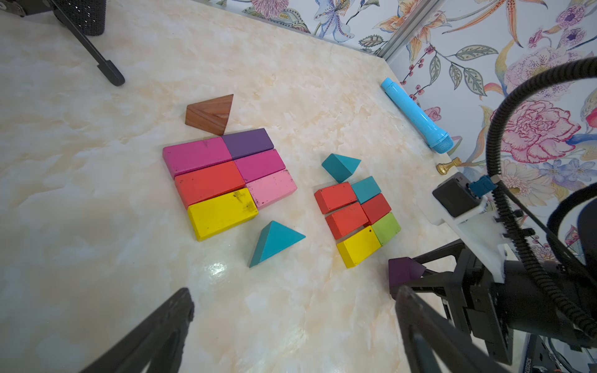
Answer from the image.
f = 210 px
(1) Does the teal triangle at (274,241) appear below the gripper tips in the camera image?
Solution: no
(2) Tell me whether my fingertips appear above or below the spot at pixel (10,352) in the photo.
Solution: above
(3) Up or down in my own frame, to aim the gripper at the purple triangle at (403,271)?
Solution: down
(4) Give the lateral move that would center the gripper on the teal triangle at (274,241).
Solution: 2.0 cm left
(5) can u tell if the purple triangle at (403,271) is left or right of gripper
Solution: right
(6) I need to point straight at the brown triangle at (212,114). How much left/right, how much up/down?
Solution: 9.0 cm left and 4.6 cm up
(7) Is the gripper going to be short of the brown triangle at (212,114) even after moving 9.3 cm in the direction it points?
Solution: yes
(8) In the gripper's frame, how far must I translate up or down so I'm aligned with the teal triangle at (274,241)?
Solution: 4.8 cm down
